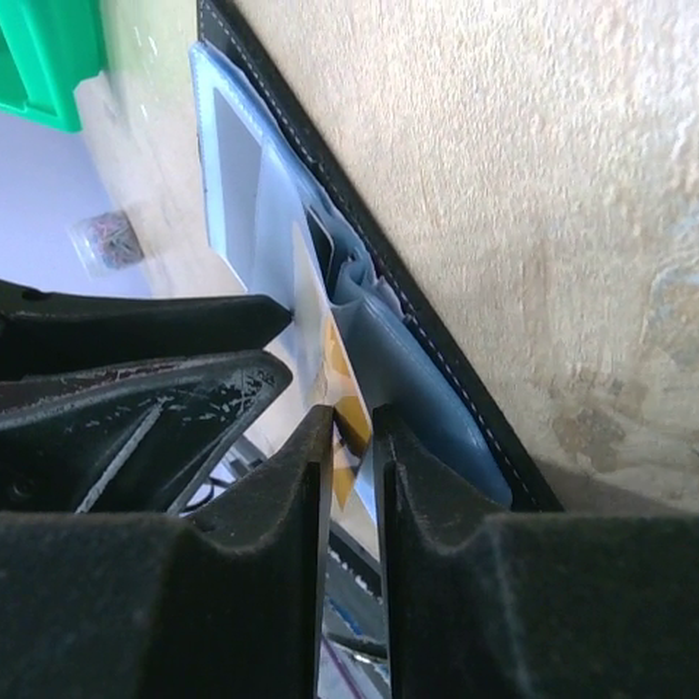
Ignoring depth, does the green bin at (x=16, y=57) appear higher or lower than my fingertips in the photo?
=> higher
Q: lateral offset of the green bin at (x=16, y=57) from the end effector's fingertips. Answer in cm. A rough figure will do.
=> 17 centimetres to the left
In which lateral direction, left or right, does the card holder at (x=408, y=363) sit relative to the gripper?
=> right
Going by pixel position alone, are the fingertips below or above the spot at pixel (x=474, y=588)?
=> above
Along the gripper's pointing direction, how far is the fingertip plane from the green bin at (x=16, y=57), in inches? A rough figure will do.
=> 8 inches
